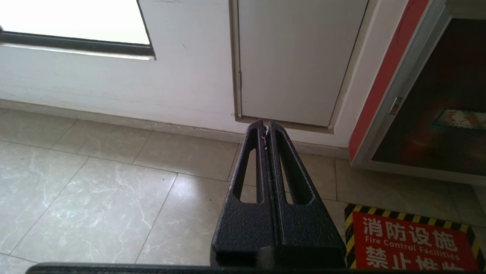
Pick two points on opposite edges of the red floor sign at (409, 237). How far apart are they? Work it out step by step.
True span ≈ 59.3 cm
Opposite edges: (345, 236), (474, 238)
Apparent span = √((474 − 345)² + (238 − 236)²) = 129 px
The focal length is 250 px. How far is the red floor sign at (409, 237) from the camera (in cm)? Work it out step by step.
Depth = focal length × true span ÷ apparent span = 250 × 59.3 ÷ 129 = 114.9 cm
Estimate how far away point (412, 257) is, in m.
1.085
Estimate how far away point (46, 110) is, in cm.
170.4
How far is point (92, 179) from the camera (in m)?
1.383
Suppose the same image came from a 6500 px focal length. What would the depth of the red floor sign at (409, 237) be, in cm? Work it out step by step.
Depth = focal length × true span ÷ apparent span = 6500 × 59.3 ÷ 129 = 2988.0 cm
